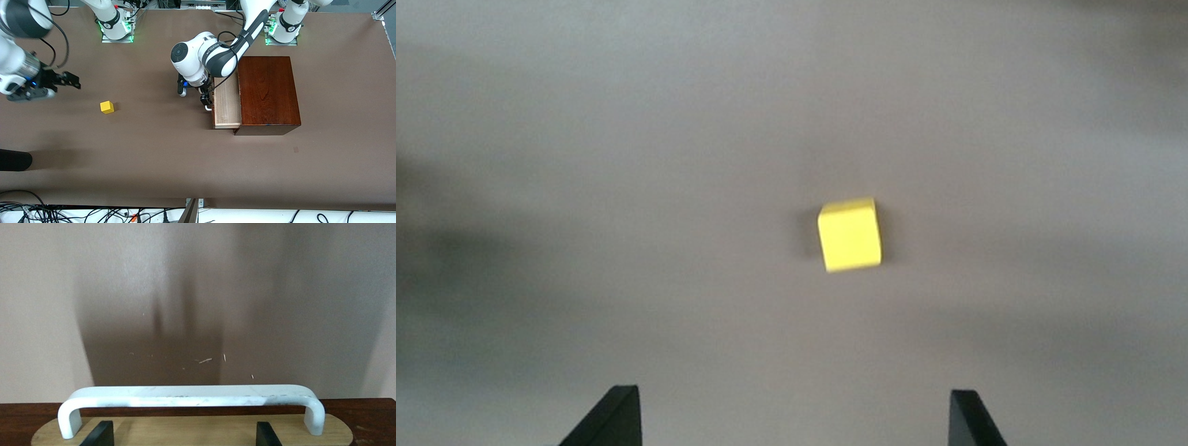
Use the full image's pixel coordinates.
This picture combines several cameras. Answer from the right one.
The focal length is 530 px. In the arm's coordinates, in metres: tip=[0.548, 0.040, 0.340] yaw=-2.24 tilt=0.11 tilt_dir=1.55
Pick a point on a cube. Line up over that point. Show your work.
Cube: pixel (850, 236)
Spot straight below the gripper: (848, 218)
Error right in the picture ≈ 0.001 m
Error up in the picture ≈ -0.016 m
Picture right, in the arm's axes = (cos(yaw), sin(yaw)) = (cos(-2.24), sin(-2.24)) = (-0.620, -0.784)
Picture up, in the arm's axes = (-sin(yaw), cos(yaw)) = (0.784, -0.620)
Move = error right × picture right + error up × picture up = 0.001 × (-0.620, -0.784) + (-0.016) × (0.784, -0.620) = (-0.013, 0.009) m
Goal = tip + move = (0.548, 0.040) + (-0.013, 0.009) = (0.535, 0.049) m
Distance to move = √((-0.013)² + 0.009²) = 0.016 m
Lined up before moving (within 0.02 m)? 0.016 < 0.02, so yes
